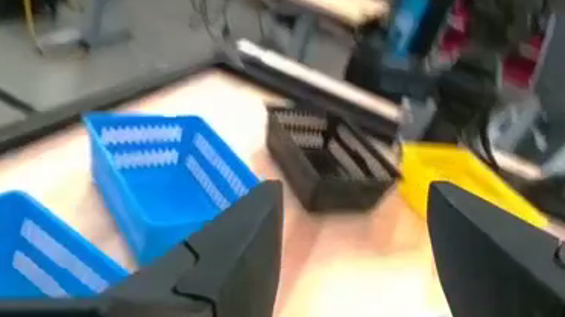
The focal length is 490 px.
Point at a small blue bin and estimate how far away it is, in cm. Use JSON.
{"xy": [173, 176], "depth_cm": 47.8}
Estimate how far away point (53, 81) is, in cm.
242.8
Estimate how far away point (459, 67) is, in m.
0.68
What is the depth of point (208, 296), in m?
0.06
